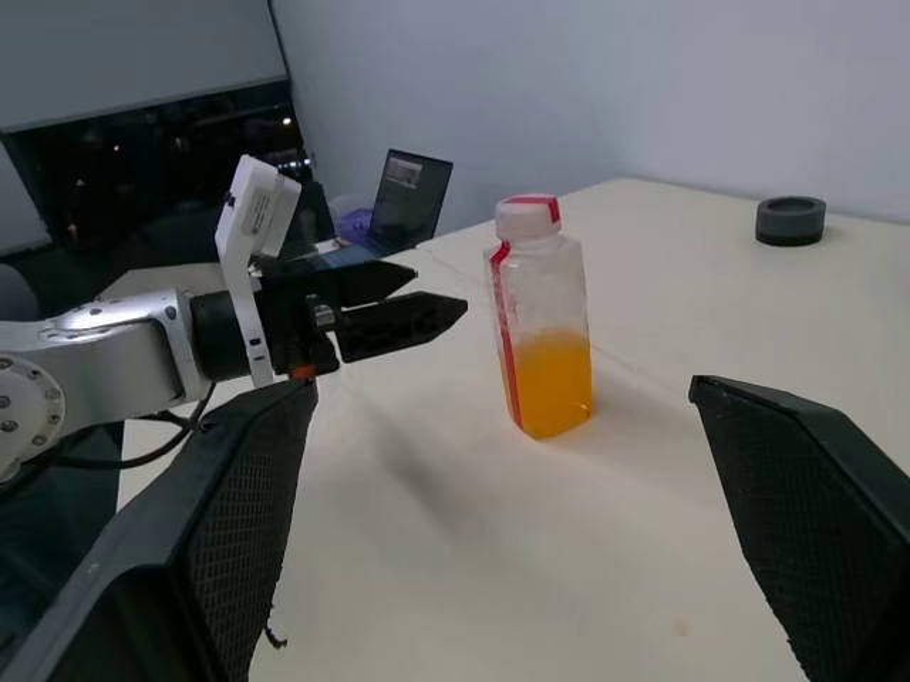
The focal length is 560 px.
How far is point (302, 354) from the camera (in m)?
0.30
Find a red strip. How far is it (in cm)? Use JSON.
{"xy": [504, 252], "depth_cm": 33.6}
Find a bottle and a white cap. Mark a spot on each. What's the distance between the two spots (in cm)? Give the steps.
Bottle: pixel (535, 270), depth ≈ 33.0 cm
White cap: pixel (526, 216), depth ≈ 32.3 cm
Gap in the image plane ≈ 3.1 cm
Depth gap = 33.0 - 32.3 = 0.7 cm
Total distance = √(gap in the image plane² + depth gap²) = √(3.1² + 0.7²) = 3.2 cm
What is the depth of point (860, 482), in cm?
6.3
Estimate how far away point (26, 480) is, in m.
0.26
